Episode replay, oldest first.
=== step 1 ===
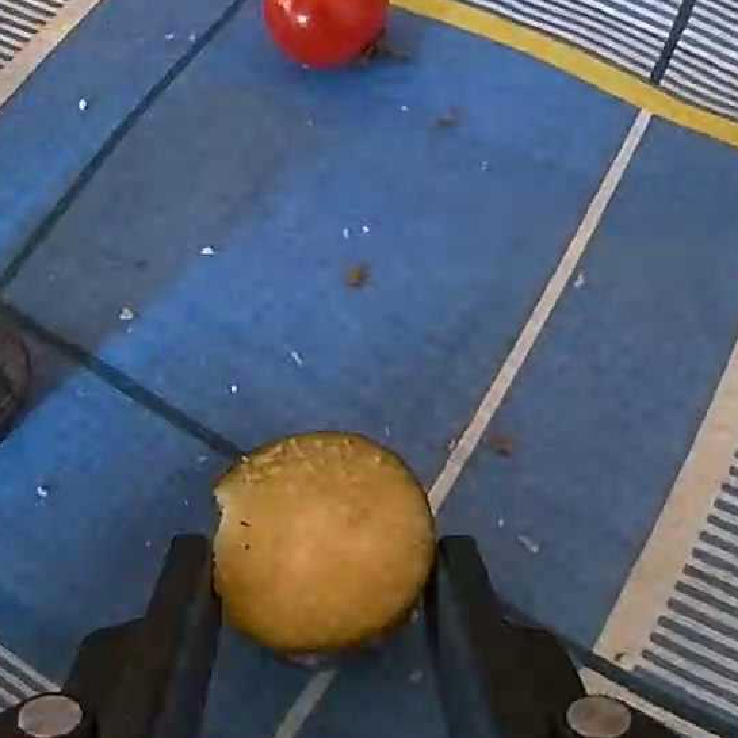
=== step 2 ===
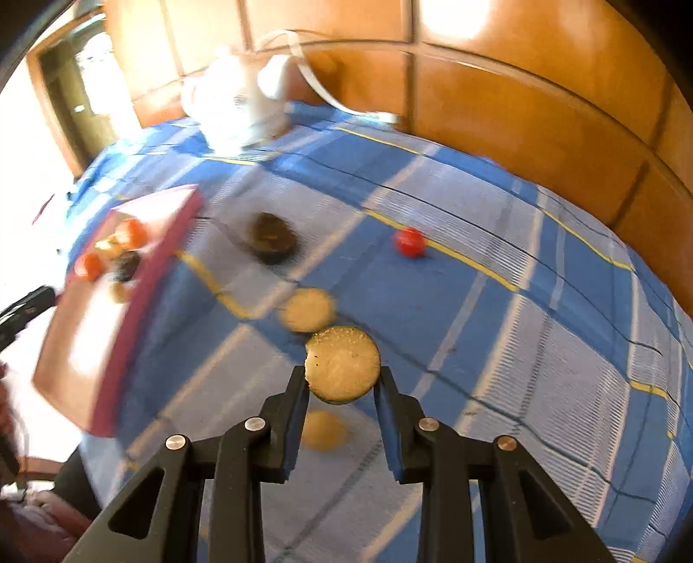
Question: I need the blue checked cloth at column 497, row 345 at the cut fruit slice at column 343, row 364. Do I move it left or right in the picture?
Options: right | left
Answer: left

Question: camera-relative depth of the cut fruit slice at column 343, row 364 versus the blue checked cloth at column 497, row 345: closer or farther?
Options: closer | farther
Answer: closer

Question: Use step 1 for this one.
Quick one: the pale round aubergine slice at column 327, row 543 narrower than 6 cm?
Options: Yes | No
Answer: Yes

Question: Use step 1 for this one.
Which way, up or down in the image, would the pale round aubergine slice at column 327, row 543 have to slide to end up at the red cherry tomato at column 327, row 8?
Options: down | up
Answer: up

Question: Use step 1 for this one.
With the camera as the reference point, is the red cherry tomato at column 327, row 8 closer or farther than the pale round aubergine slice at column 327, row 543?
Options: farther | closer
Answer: farther

